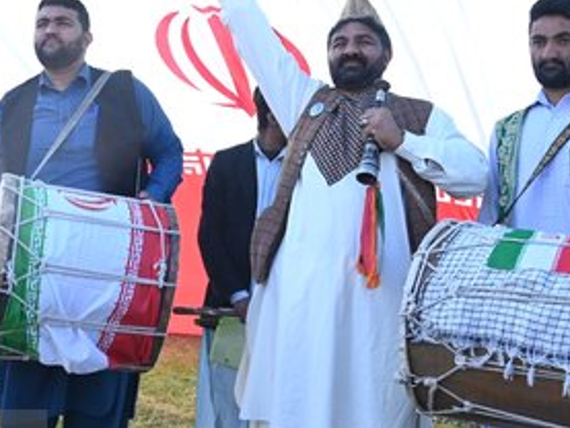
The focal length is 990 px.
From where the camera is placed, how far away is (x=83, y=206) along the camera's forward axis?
303 cm

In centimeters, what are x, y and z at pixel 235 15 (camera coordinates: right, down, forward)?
(-15, -60, 301)

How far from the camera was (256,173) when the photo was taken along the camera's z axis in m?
3.88

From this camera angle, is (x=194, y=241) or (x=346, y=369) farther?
(x=194, y=241)

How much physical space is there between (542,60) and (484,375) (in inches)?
40.4

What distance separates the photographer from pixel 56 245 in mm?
2940

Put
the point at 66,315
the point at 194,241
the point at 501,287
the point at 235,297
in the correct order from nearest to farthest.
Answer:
the point at 501,287, the point at 66,315, the point at 235,297, the point at 194,241

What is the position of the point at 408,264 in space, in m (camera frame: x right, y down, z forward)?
(0.35, 0.14, 2.83)

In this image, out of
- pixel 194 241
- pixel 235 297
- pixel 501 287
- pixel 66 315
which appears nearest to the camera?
pixel 501 287

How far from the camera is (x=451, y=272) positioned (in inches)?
99.8

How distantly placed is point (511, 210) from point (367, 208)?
19.4 inches

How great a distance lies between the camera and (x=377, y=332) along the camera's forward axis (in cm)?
278

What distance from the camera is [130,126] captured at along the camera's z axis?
11.4ft

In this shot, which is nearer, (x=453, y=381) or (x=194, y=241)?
(x=453, y=381)

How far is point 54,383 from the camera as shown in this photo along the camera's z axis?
3373 millimetres

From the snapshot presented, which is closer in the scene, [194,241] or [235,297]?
[235,297]

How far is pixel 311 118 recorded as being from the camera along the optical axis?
298cm

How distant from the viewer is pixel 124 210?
3.10 m

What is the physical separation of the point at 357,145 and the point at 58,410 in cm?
143

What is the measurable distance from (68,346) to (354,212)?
96 centimetres

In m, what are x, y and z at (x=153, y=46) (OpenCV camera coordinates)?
(-0.87, -1.11, 6.51)

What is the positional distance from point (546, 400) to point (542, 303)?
9.1 inches

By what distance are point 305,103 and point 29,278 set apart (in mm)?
1009
